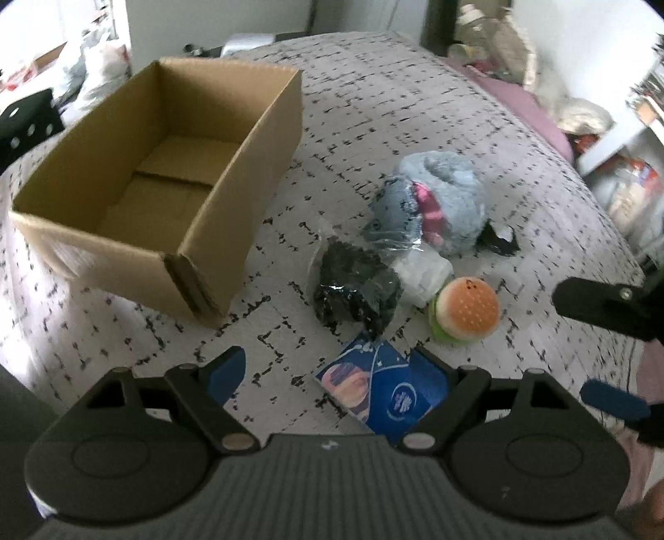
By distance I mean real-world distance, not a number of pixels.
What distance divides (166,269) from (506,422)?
0.443 ft

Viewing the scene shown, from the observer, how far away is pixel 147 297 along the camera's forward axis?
0.164 meters

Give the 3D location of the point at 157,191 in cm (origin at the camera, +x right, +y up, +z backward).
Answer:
(-15.6, 7.9, -24.3)

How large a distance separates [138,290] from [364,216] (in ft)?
0.626

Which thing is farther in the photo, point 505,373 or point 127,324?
point 505,373

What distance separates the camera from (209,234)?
14.1 centimetres

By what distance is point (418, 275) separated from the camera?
212 mm

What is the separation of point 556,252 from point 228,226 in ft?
1.136

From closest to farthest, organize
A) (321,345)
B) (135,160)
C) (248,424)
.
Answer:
(248,424)
(321,345)
(135,160)

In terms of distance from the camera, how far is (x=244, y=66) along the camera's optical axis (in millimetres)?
209

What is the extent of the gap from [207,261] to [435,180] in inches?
6.60

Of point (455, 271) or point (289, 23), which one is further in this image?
point (289, 23)

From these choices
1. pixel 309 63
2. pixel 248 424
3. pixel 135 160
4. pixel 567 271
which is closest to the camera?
pixel 248 424

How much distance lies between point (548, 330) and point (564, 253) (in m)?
0.118

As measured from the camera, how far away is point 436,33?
530mm

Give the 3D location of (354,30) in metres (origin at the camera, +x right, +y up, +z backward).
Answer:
(0.114, 1.122, -1.067)

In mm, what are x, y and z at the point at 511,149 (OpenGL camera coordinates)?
(271, 190, -373)

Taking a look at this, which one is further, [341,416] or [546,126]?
[546,126]

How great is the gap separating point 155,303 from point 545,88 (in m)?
0.824

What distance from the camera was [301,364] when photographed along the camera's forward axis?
200 mm

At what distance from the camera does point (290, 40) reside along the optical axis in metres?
0.397

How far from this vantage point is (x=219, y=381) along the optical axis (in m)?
0.101

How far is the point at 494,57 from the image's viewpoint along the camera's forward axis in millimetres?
546
